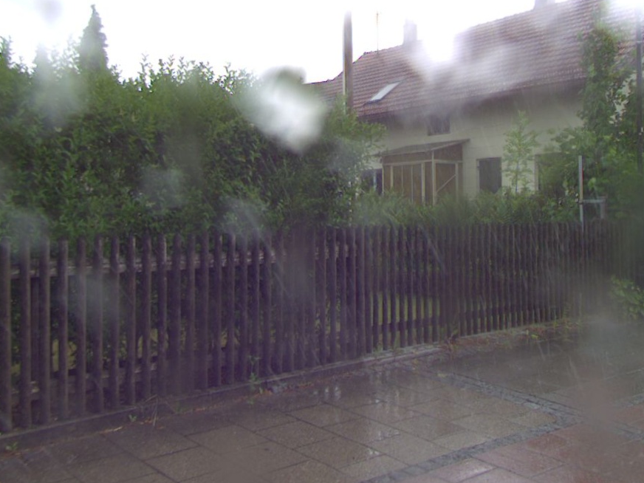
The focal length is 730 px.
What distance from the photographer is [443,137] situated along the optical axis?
21358 millimetres

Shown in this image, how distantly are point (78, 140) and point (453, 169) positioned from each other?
669 inches

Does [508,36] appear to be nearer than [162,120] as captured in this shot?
No

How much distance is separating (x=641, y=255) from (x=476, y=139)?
39.7 feet

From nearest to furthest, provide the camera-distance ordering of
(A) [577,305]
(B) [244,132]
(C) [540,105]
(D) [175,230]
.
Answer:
(D) [175,230] < (B) [244,132] < (A) [577,305] < (C) [540,105]

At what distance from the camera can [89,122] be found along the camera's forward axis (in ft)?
14.5

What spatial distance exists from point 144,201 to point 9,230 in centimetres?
86

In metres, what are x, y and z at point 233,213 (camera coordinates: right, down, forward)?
(-0.62, -0.19, 5.10)

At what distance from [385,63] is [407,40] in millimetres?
1633

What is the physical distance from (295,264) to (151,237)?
129cm

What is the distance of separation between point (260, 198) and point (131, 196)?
1.04m

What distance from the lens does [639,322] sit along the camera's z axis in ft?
27.1

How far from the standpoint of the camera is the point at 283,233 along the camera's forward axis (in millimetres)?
5192

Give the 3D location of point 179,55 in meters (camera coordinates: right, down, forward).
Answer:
(-1.00, -1.26, 5.06)

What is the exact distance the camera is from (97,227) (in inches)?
171

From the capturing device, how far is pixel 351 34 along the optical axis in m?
10.3

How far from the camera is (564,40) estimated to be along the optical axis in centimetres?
1952

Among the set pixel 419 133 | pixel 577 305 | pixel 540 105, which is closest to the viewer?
pixel 577 305

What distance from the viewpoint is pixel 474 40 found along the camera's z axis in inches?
939

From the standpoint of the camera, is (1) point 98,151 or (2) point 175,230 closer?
(1) point 98,151

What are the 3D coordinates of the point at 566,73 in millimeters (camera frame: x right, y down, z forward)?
(5824, -3875, 17538)

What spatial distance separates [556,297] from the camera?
7726 mm

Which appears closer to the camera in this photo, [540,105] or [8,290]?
[8,290]
